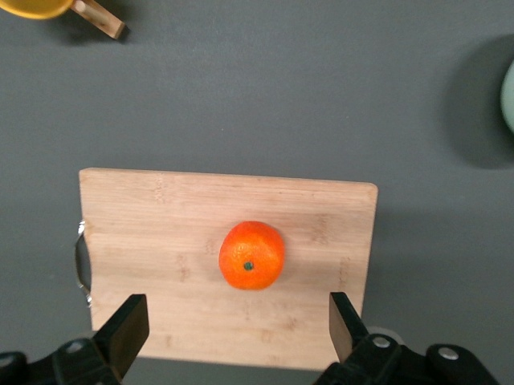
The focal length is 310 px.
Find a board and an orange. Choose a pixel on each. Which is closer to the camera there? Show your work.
Board: at (157, 226), depth ~ 36.0 cm
Orange: at (252, 250), depth ~ 30.3 cm
Depths: 30.3 < 36.0
Answer: orange
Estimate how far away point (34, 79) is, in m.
0.34
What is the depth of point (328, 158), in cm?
34.5
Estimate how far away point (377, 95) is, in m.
0.33
